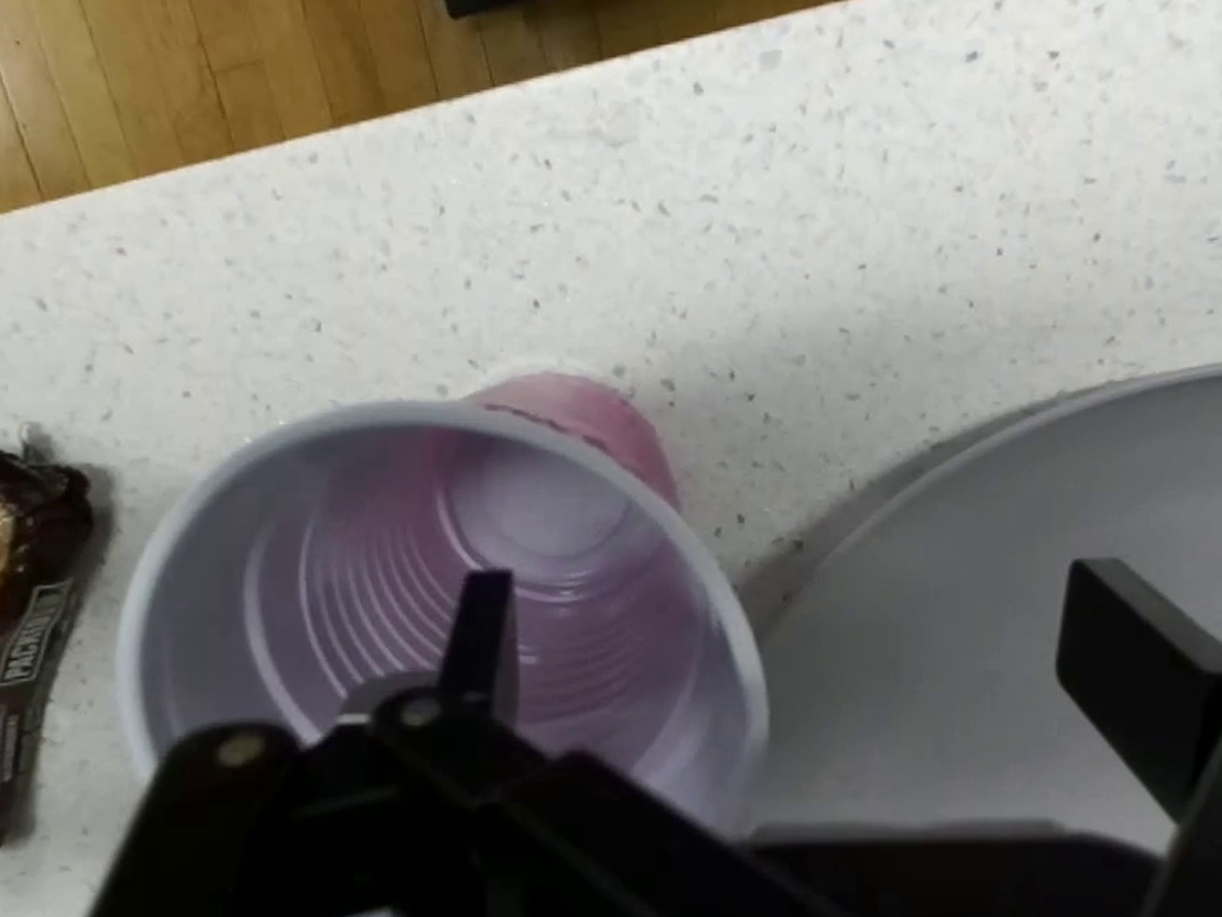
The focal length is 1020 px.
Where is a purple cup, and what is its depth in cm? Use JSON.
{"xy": [313, 553], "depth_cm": 18.6}
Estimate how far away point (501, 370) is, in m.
0.249
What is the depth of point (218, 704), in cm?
16.4
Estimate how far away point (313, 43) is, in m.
1.054
